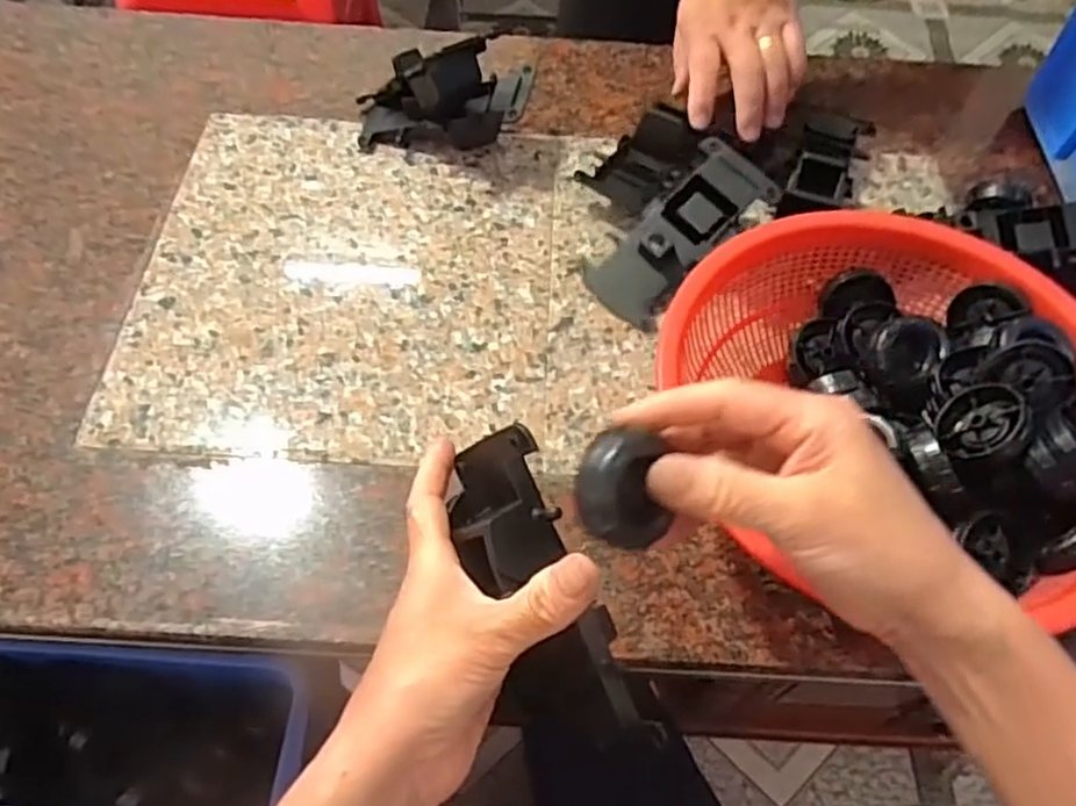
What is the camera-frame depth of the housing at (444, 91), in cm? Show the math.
Opposite edges: (361, 116), (532, 80)
Real span parallel to the image plane ≈ 14.3 cm
Apparent span = √((532 − 361)² + (116 − 80)²) = 175 px
Focal length ≈ 780 px
Distance = focal length × real span ÷ apparent span = 780 × 14.3 ÷ 175 = 63.7 cm
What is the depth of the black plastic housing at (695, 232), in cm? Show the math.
Opposite edges: (604, 306), (750, 161)
Real span parallel to the image plane ≈ 15.4 cm
Apparent span = √((750 − 604)² + (306 − 161)²) = 206 px
Distance = focal length × real span ÷ apparent span = 780 × 15.4 ÷ 206 = 58.3 cm
